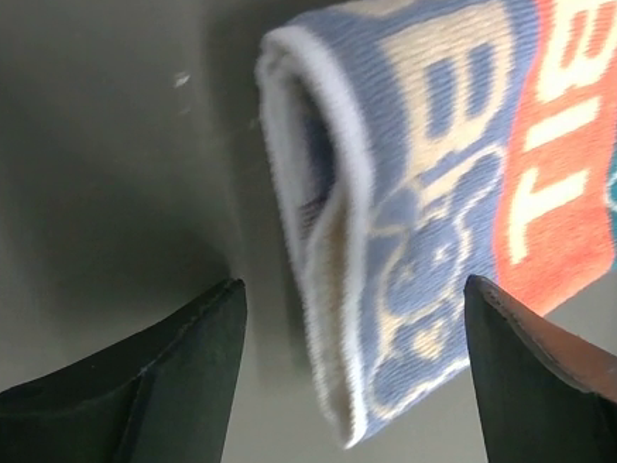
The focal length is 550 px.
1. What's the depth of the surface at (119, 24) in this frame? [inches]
4.4 in
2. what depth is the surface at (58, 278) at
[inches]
5.0 in
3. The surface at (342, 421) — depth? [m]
0.168 m
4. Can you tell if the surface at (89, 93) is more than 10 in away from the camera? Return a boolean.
false
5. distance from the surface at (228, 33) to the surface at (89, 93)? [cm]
3.2 cm
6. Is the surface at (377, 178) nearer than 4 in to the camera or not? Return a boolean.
false
